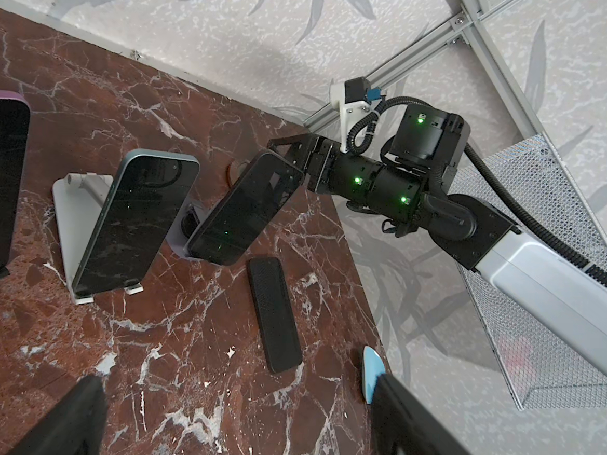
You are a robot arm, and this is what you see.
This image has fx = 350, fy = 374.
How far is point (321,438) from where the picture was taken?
About 20.4 in from the camera.

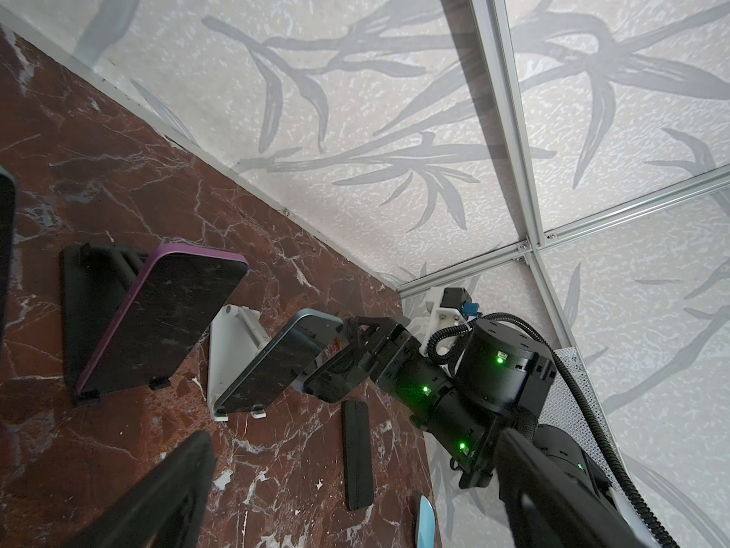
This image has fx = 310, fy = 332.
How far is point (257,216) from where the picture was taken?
About 19.0 in from the camera.

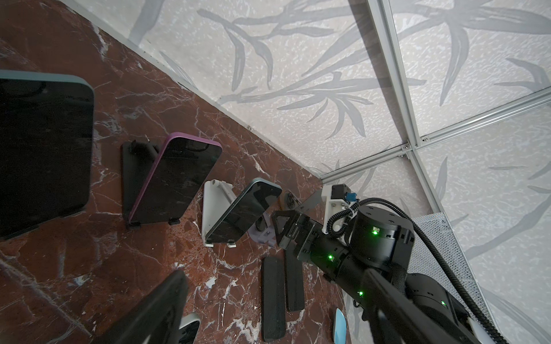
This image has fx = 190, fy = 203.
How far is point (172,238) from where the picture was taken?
About 12.3 in from the camera.

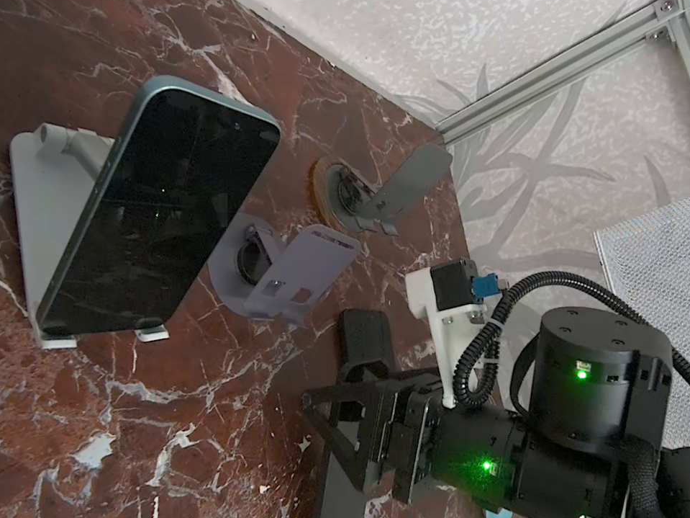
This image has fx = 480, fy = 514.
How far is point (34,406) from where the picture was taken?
About 10.6 in from the camera.

